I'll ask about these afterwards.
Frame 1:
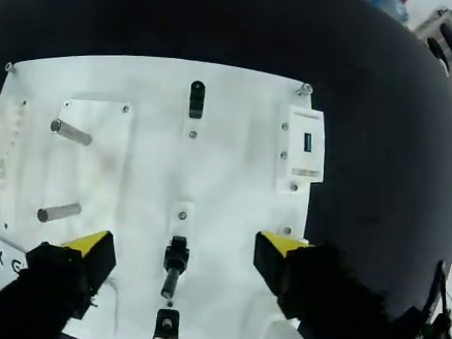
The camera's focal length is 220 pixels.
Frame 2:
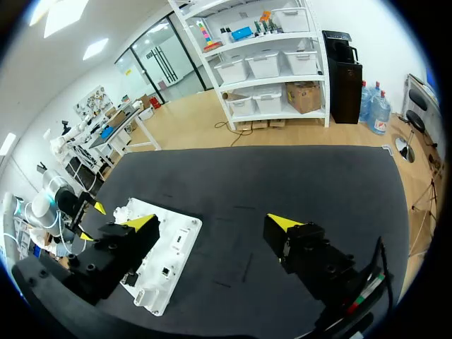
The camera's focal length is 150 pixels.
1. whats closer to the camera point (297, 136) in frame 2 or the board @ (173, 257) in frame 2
The board @ (173, 257) in frame 2
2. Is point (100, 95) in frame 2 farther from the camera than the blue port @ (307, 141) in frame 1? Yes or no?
Yes
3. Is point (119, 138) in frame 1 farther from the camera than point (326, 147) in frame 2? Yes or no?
No
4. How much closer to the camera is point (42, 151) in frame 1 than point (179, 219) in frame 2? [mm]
195 mm
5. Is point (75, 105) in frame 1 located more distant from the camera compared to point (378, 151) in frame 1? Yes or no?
No
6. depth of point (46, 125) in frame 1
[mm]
About 129 mm
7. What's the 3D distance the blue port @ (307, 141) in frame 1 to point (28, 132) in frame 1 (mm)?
About 218 mm
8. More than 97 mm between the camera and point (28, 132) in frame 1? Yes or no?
Yes
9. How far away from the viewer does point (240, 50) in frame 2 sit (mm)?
About 1332 mm
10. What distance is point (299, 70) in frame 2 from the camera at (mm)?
About 932 mm
